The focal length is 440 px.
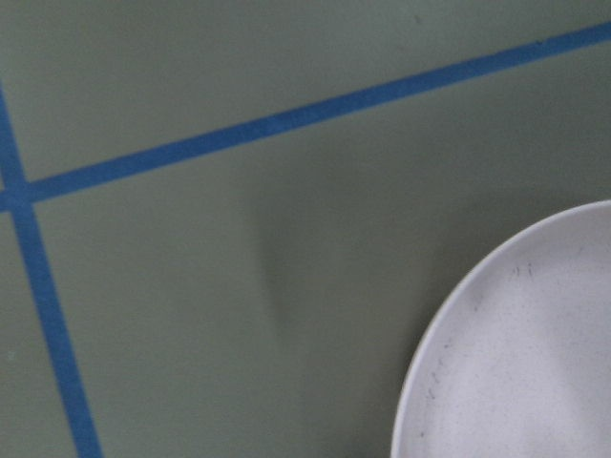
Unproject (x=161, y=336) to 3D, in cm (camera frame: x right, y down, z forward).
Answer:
(-6.5, 4.7, 20.0)

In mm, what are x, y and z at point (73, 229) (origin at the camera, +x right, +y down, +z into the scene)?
(-104, -1, 199)

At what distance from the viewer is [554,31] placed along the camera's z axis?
0.760ft

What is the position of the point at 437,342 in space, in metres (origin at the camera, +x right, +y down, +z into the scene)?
(0.059, 0.050, 0.200)

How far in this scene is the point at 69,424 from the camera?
192 millimetres

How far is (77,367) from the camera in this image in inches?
7.66

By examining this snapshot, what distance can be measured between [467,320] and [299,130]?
0.12 meters

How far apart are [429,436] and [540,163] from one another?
5.68 inches

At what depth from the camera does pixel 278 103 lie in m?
0.21

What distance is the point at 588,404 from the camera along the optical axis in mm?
211

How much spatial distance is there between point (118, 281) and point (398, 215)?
133mm

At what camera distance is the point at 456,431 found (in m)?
0.20

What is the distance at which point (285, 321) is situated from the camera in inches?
8.12

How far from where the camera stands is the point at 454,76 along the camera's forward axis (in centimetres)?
22.4

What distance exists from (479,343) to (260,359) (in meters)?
0.10

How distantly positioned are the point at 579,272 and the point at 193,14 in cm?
22.2

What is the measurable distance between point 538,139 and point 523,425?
14.0 centimetres

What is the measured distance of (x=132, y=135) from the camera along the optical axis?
20.5 cm
